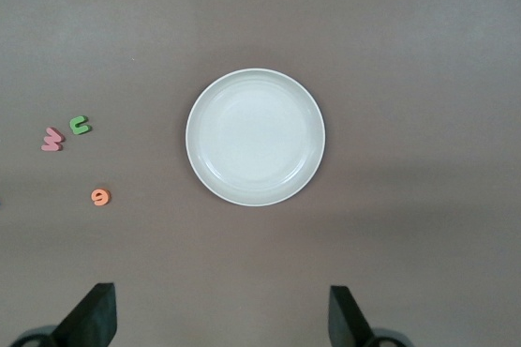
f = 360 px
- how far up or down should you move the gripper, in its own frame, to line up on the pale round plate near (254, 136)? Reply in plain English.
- For the arm to point straight at the pale round plate near (254, 136), its up/down shift in the end effector's frame is 53 millimetres up.
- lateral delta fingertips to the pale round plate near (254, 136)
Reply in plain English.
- In the left-right direction, the pale round plate near (254, 136) is displaced from the claw by 21 millimetres to the right.
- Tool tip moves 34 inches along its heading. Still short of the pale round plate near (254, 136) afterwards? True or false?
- False
